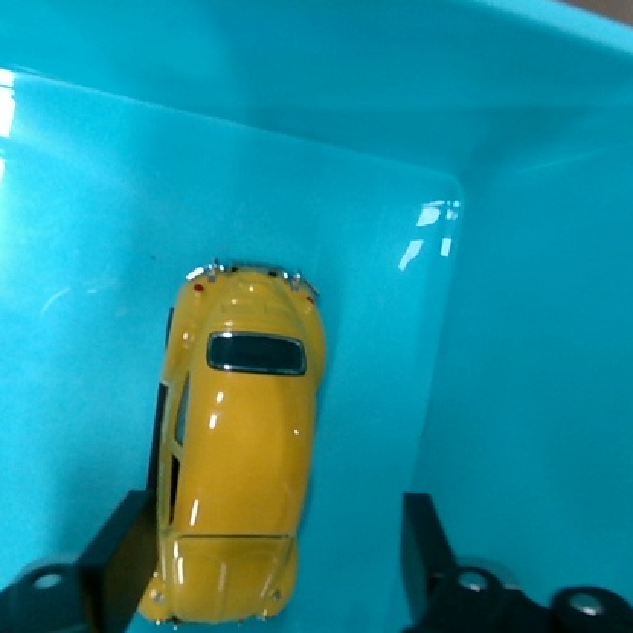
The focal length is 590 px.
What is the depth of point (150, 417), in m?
0.178
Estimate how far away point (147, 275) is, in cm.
17.1
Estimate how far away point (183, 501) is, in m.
0.150
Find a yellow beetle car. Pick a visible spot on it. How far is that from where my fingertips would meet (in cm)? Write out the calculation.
Where the fingertips would meet: at (278, 518), depth ≈ 16.4 cm
Yellow beetle car: at (240, 449), depth ≈ 15.0 cm
Forward = object depth - fingertip depth = 15.0 - 16.4 = -1.4 cm
Right of the fingertips ≈ -0.9 cm
Down from the fingertips ≈ -2.3 cm
Total distance = √(forward² + right² + down²) = √((-1.4)² + (-0.9)² + (-2.3)²) = 2.8 cm
